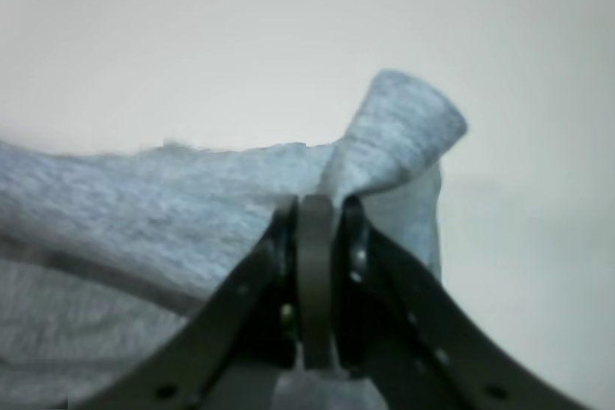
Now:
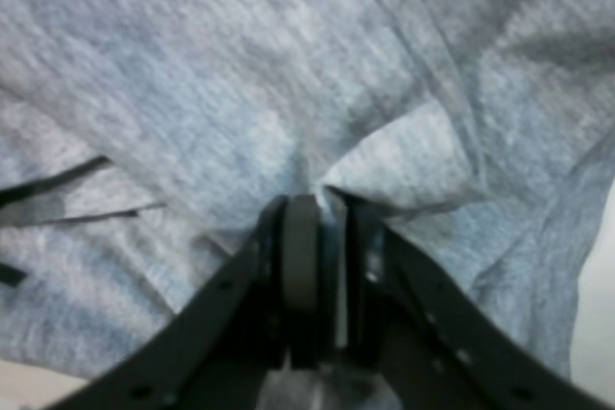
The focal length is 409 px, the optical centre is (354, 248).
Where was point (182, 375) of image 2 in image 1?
on the gripper
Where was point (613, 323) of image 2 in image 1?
out of view
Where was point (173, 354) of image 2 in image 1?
on the gripper
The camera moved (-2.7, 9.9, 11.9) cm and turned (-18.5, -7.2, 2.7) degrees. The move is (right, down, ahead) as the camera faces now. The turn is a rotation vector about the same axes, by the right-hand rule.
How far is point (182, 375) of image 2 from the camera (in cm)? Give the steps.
In image 1: it moves with the camera, so can't triangulate
Depth: about 6.0 cm
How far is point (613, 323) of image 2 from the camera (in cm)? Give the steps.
In image 1: out of view, so can't triangulate
Depth: about 15.2 cm
